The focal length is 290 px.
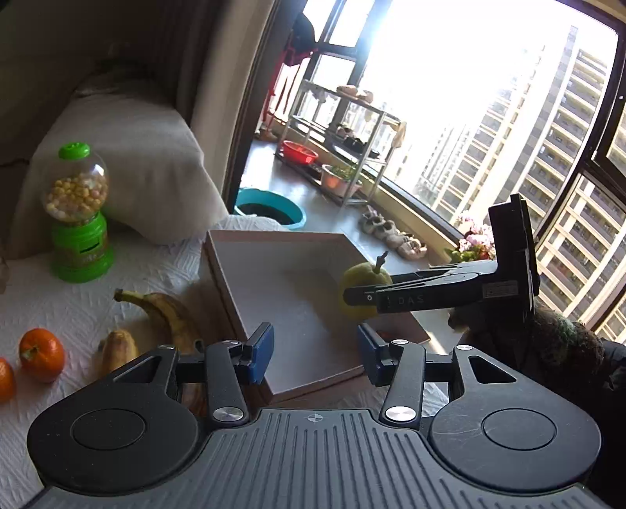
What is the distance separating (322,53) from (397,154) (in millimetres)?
1611

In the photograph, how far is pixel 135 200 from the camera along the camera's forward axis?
29.5 centimetres

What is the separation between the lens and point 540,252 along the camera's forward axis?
1476 mm

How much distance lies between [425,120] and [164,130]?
7.513ft

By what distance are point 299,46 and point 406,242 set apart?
4.585 feet

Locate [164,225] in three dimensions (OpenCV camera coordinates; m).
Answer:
(-0.182, -0.041, 0.323)

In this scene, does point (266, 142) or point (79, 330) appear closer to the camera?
point (79, 330)

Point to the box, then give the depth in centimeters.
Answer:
(274, 237), 34.4 centimeters

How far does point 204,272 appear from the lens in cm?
30.0

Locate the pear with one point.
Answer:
(362, 278)

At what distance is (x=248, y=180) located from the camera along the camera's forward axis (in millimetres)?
2043

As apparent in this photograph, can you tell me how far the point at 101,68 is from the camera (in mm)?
536

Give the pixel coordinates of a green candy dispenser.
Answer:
(78, 219)

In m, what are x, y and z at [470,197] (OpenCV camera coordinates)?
(1.162, -0.450, 1.919)

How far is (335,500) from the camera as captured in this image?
0.037 m

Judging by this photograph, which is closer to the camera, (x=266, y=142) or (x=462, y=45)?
(x=462, y=45)

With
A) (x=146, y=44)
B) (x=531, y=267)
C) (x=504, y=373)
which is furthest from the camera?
(x=146, y=44)

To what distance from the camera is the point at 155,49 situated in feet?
2.052

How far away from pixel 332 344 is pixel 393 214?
79.74 inches

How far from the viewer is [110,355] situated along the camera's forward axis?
0.166m
